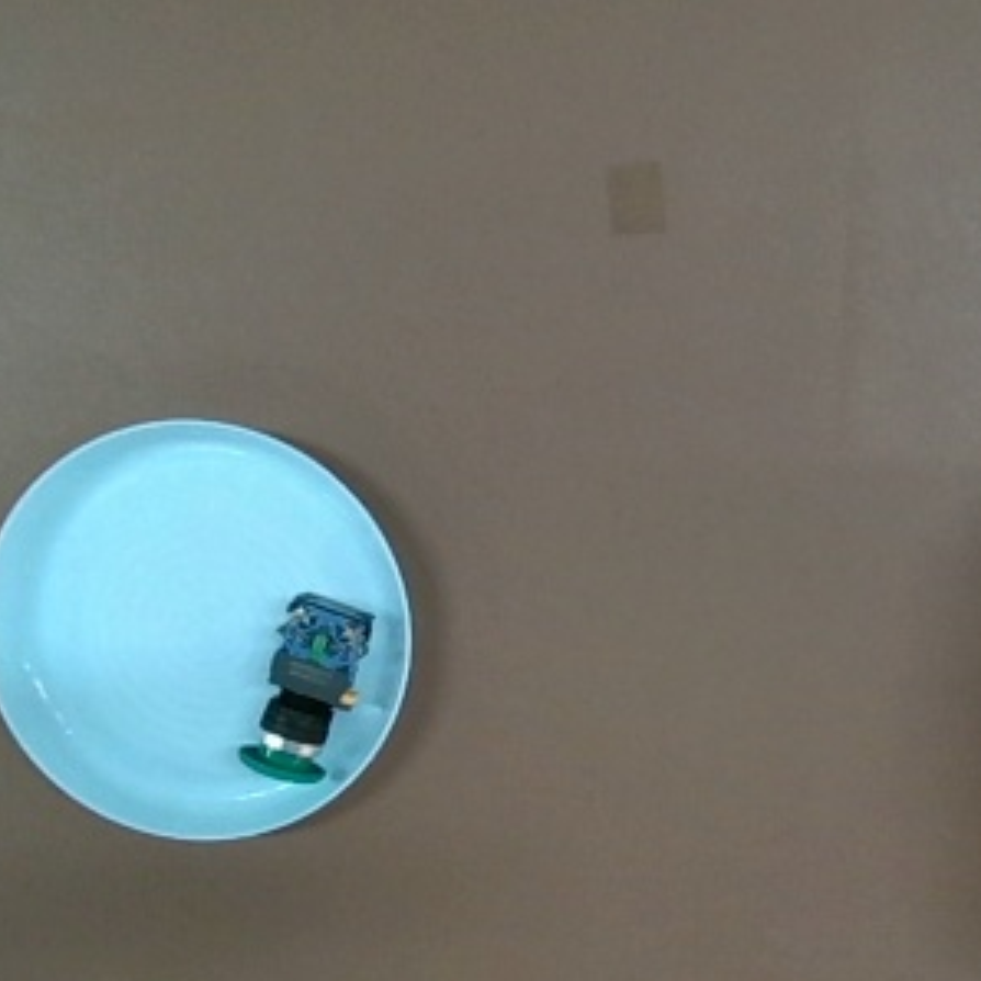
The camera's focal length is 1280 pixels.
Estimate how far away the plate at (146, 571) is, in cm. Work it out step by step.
Physical span ≈ 18.3 cm
Edges: (195, 423), (195, 837)
Apparent span = 837 - 423 = 414 px
Distance from the camera = focal length * physical span / apparent span = 1280 * 18.3 / 414 = 56.6 cm
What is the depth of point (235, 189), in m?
0.543
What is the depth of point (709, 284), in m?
0.558
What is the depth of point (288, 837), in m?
0.588
